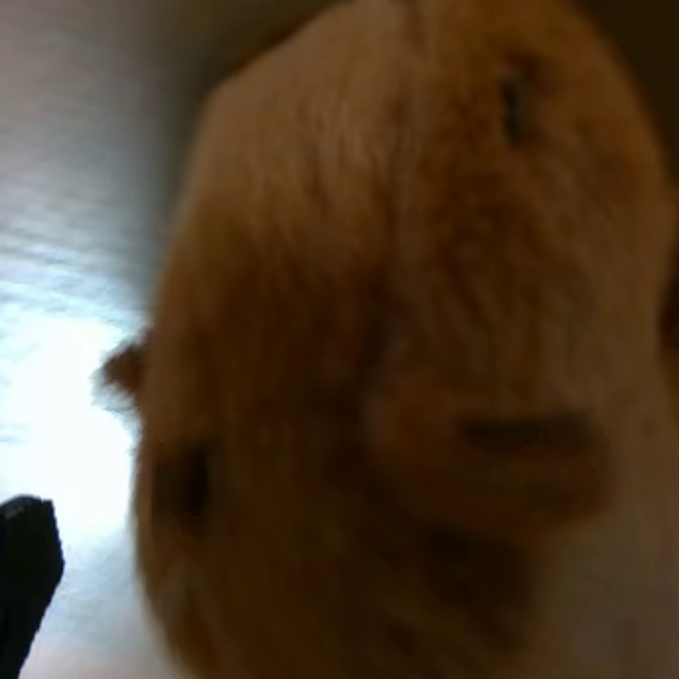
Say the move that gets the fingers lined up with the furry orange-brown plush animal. Right: 14 mm / up: 32 mm.
